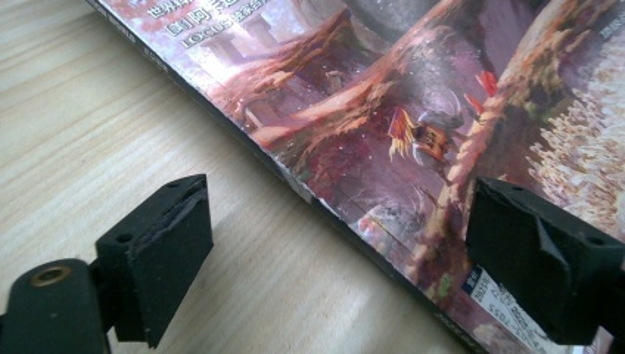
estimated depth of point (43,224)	9.4 centimeters
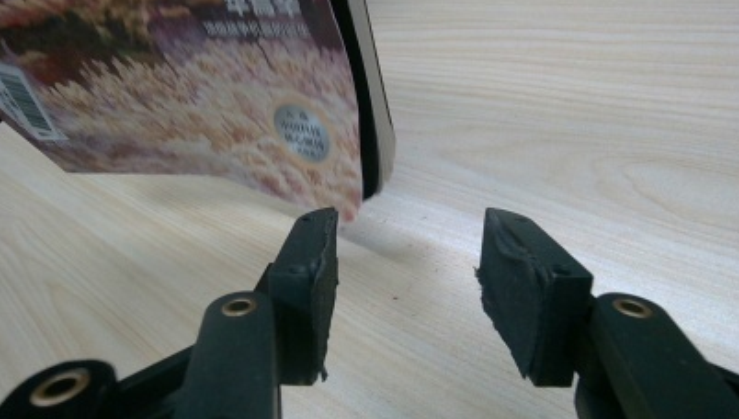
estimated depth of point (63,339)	21.2 centimeters
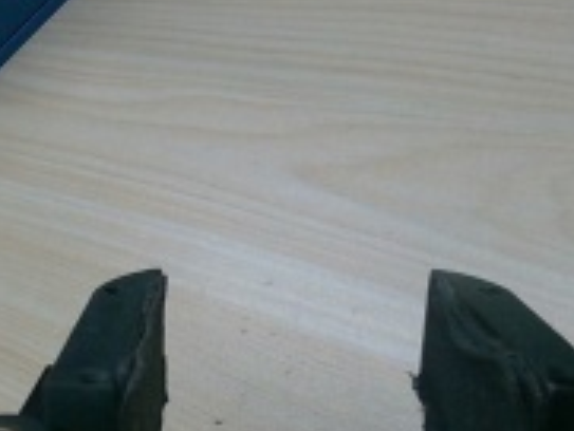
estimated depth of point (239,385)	17.4 centimeters
